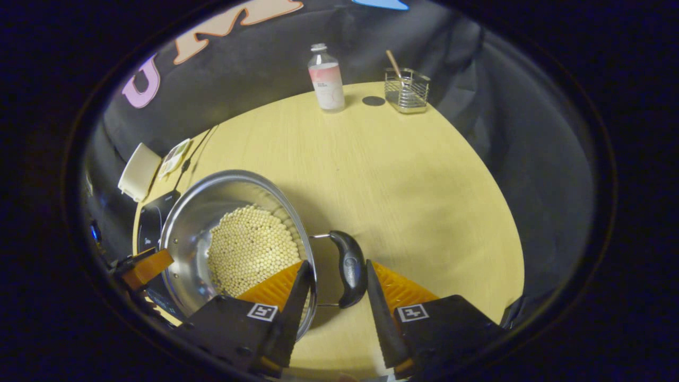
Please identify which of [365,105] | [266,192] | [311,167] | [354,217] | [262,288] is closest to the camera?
[262,288]

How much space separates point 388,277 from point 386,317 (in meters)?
0.050

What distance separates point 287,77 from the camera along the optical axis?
1.177ft

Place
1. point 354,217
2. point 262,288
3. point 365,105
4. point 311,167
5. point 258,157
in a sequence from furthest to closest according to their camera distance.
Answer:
point 365,105, point 258,157, point 311,167, point 354,217, point 262,288

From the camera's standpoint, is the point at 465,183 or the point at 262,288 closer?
the point at 262,288

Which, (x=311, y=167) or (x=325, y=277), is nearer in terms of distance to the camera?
(x=325, y=277)

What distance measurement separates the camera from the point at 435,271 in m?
0.166

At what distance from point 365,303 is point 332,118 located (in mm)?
380

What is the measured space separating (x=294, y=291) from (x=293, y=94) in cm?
55.1

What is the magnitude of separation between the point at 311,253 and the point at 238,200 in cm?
15.6

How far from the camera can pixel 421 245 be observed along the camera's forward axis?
0.186m

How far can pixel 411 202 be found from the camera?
217 millimetres

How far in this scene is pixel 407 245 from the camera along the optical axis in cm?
19.0

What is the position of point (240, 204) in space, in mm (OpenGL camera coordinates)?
(-150, -15, -225)

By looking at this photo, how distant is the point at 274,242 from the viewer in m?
0.205

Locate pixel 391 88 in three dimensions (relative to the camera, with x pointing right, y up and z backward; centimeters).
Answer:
(11.4, 27.0, -29.8)

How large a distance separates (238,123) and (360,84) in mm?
396

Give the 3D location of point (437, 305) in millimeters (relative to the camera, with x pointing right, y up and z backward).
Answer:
(52, -67, -61)

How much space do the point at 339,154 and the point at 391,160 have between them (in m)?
0.086

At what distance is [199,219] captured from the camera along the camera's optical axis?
20.5 cm

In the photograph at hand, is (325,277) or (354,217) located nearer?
(325,277)

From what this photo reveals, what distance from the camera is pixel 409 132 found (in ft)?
0.936

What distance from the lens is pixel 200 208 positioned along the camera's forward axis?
200 mm
